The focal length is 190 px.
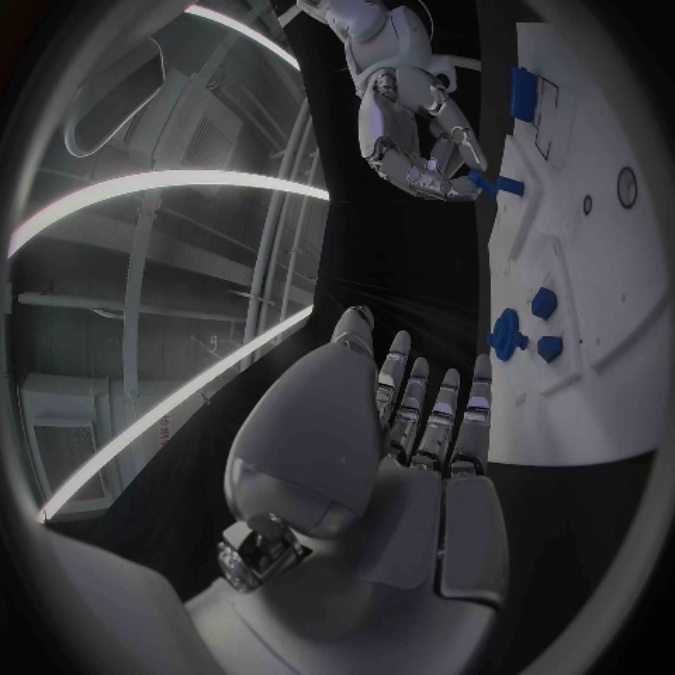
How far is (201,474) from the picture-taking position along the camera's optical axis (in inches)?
23.93

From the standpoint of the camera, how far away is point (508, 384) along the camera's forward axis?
189 millimetres

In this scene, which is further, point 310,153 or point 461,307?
point 310,153

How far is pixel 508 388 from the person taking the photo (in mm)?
187

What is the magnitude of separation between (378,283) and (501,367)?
48.16 inches

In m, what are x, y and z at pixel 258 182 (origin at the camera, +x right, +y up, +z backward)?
(-0.791, 1.225, -1.506)

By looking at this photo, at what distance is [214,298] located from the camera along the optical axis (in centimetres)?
212.7

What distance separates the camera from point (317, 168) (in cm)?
258.2

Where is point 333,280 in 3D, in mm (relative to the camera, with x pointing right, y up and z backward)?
(-48, 417, -1653)

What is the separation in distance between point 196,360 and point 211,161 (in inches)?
82.65

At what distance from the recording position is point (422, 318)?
112.9cm

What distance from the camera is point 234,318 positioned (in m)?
2.46

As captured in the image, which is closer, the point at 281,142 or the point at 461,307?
the point at 461,307

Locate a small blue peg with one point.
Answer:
[495,184]

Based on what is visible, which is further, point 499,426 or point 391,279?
point 391,279

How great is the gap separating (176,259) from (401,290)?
2185mm

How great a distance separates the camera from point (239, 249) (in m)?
2.22

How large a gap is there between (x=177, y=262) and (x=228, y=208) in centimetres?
84.1
